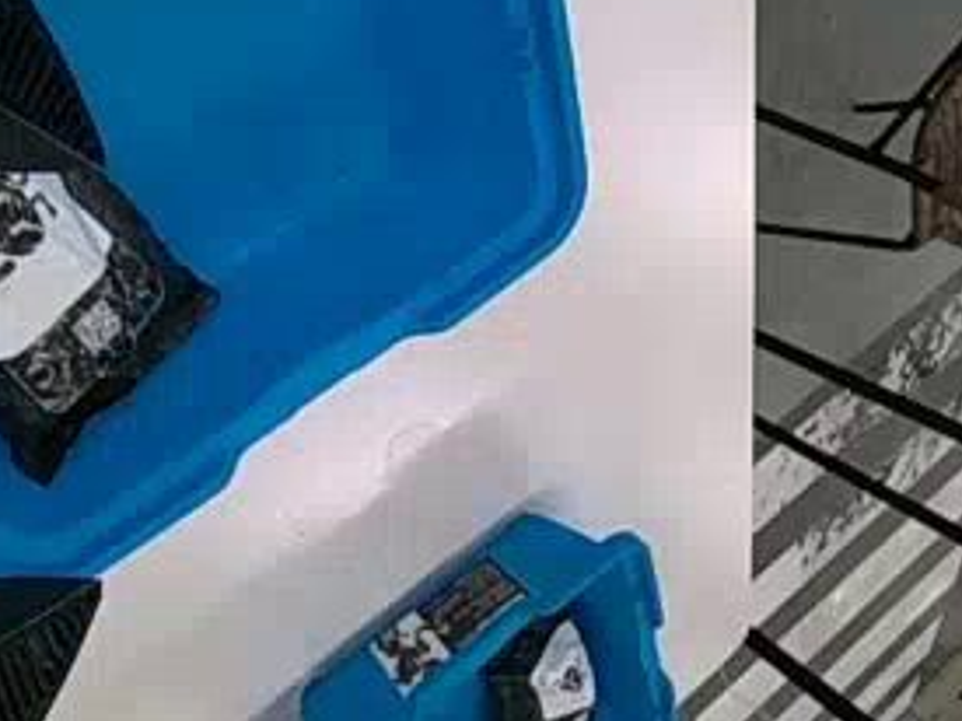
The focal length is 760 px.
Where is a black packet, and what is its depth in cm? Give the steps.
Location: (540, 680)
Endpoints: (498, 709), (592, 700)
Apparent size = √((592 − 498)² + (709 − 700)²) = 94 px
True size ≈ 6.7 cm
Depth = focal length × true size ÷ apparent size = 760 × 6.7 ÷ 94 = 54.2 cm
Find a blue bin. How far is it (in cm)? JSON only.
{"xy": [330, 96], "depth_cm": 28.4}
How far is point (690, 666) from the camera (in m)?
0.784
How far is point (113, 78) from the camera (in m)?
0.240
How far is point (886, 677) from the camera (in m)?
5.056
